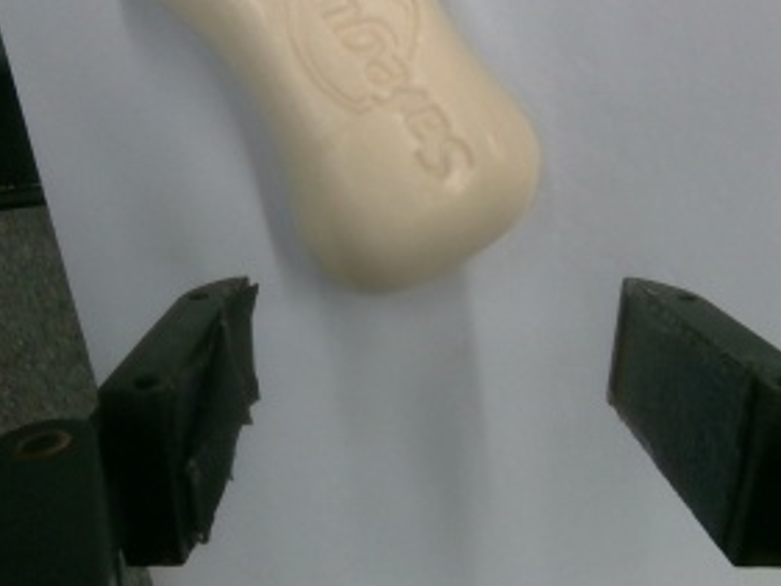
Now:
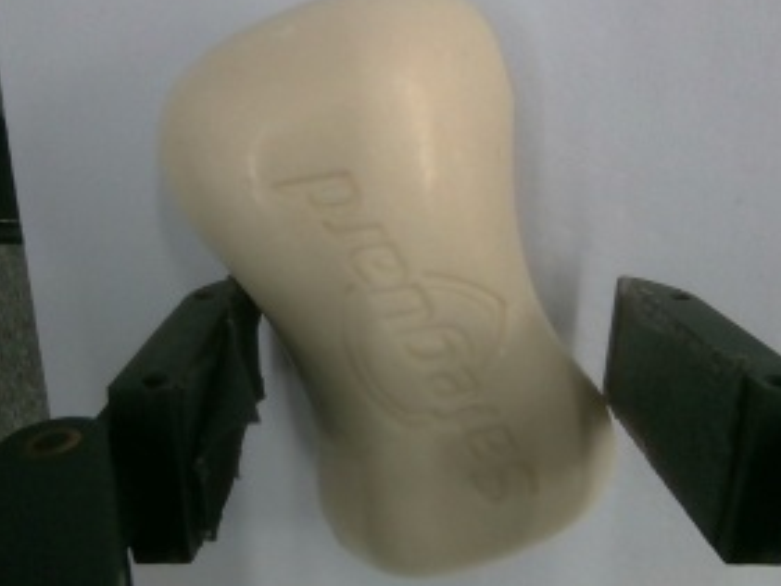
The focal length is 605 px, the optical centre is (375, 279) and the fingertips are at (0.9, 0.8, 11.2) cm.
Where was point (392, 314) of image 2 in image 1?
[327, 13]
